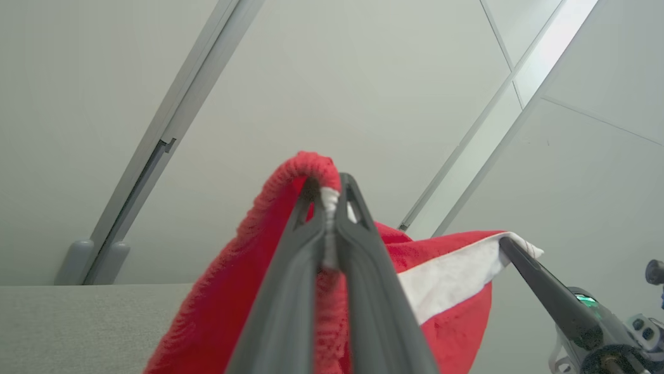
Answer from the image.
A string stretched from the surface at 510,149 to the surface at 160,40 would measure 1.112 meters.
Along the camera's viewing axis, the surface at 466,122 is 1.148 meters out.
The depth at the surface at 421,114 is 0.974 meters.
From the lens, the surface at 510,149 is about 1.097 meters away.
Comparing the surface at 261,131 and the surface at 80,94, the more distant object is the surface at 261,131.
Taking depth into account, the surface at 80,94 and the surface at 421,114 are 0.850 meters apart.
The distance from the camera to the surface at 215,143 is 0.649 meters.
The camera is separated from the surface at 160,40 by 0.490 meters.
